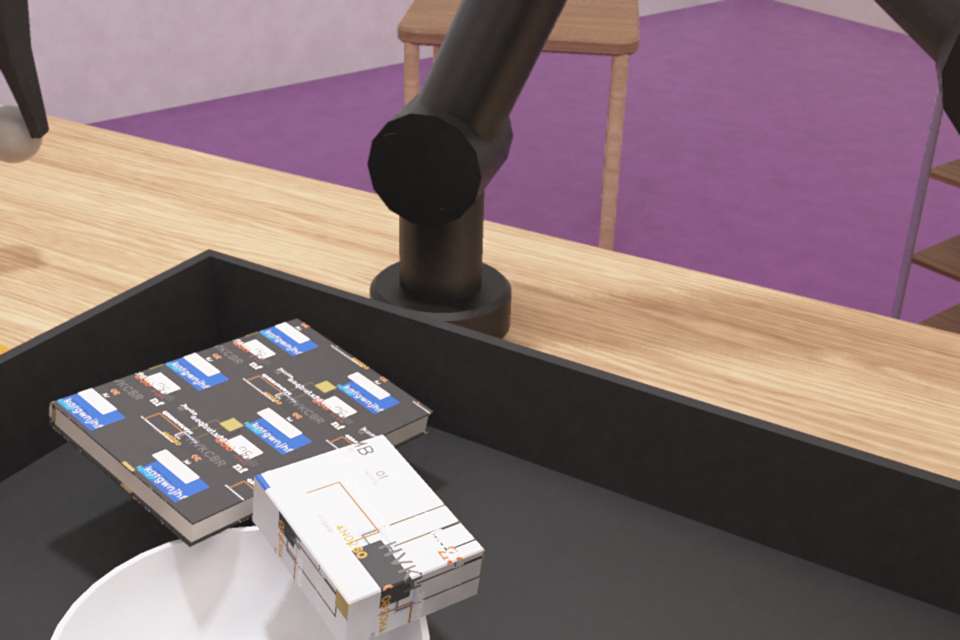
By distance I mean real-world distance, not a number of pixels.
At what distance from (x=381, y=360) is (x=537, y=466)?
4.70 inches

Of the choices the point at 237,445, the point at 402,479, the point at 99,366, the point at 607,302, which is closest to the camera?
the point at 402,479

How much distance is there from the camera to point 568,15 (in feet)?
7.650

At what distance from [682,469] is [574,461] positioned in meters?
0.069

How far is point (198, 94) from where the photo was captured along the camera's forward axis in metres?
3.257

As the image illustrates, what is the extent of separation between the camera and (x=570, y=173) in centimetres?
287.7

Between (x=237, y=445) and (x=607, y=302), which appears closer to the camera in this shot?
(x=237, y=445)

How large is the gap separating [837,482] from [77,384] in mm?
441

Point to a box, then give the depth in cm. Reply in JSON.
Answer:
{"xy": [366, 538], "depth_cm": 54.7}

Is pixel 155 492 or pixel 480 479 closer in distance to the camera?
pixel 155 492

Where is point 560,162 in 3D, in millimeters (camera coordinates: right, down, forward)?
(191, -375, 2939)

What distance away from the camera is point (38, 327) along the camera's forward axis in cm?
87.9

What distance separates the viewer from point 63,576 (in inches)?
25.12

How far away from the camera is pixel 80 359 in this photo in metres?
0.738

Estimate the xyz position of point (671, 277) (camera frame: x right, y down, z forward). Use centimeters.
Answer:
(15.2, -3.4, 97.8)

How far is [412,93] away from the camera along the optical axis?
2.276m

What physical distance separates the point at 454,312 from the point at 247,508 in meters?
0.267

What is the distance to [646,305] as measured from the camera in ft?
3.065
